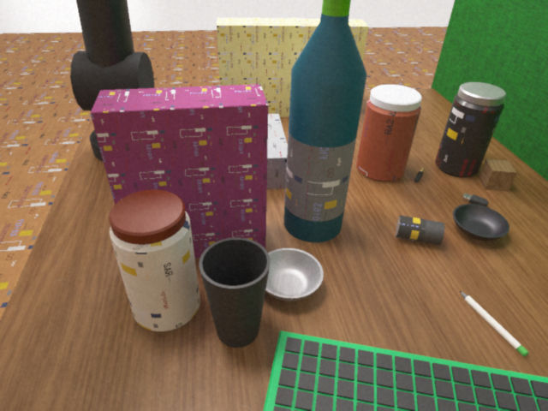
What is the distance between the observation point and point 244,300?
386 millimetres

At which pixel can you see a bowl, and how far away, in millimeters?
[480, 222], 622 millimeters

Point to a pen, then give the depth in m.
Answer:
[495, 325], 0.468 m

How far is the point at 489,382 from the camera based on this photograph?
0.40 m

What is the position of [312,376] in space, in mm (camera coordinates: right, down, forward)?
(39, 169, 402)

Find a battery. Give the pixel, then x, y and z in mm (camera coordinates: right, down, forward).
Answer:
[419, 229], at (205, 34, 569)

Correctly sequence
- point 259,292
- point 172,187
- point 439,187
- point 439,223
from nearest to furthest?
1. point 259,292
2. point 172,187
3. point 439,223
4. point 439,187

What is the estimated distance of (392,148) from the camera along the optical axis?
665mm

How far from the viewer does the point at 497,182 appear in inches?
27.13

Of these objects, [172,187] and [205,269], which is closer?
[205,269]

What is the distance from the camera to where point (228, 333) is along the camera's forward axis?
0.43m

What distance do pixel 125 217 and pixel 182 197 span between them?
109 mm

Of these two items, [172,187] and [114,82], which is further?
[114,82]

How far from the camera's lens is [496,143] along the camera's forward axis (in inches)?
32.90

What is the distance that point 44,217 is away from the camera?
1.97 meters

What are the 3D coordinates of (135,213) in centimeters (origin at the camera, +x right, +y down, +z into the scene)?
(-13.3, 0.8, 39.1)

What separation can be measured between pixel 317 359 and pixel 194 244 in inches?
8.62

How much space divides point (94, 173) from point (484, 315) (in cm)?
63.6

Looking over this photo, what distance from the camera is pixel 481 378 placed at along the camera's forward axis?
0.41 meters

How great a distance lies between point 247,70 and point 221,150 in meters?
0.44
